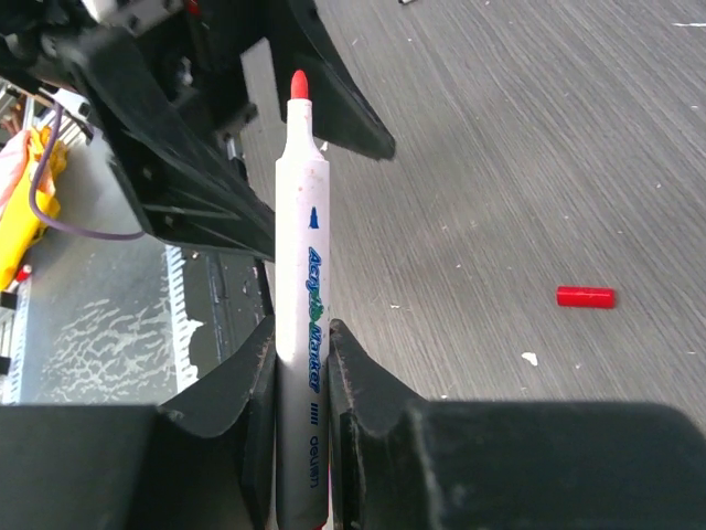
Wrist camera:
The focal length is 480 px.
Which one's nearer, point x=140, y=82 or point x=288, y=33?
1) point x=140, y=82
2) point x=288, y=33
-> 1)
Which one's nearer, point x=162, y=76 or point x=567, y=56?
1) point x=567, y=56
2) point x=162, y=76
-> 2)
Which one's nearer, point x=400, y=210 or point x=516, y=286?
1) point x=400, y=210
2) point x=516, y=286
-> 2)
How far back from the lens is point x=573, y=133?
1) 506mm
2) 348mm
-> 2)
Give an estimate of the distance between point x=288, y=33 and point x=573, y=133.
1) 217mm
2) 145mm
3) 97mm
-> 1)
